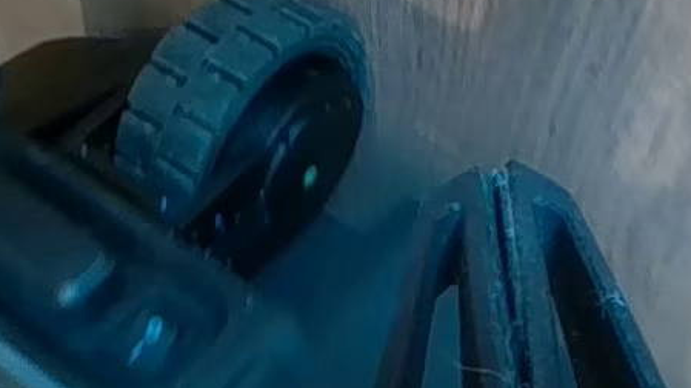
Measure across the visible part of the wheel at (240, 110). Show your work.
Real size ≈ 11.5 cm
Edges: (150, 55), (342, 173)
Size in the image = √((342 - 150)² + (173 - 55)²) = 225 px
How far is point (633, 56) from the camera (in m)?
0.413
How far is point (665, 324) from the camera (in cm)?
51.7
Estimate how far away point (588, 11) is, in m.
0.413
